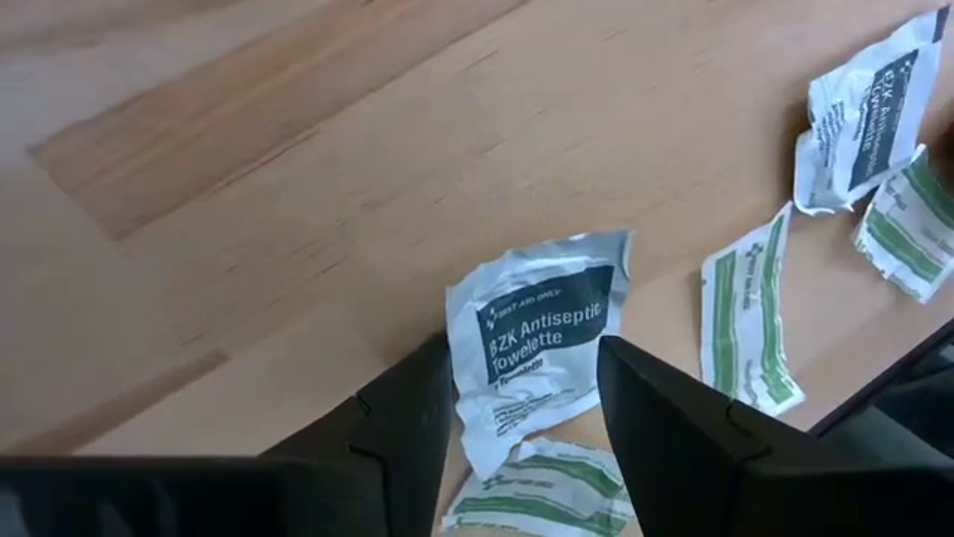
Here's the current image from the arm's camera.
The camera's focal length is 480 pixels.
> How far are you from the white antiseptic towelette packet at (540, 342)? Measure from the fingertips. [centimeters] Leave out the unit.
1.1
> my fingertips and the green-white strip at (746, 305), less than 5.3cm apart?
No
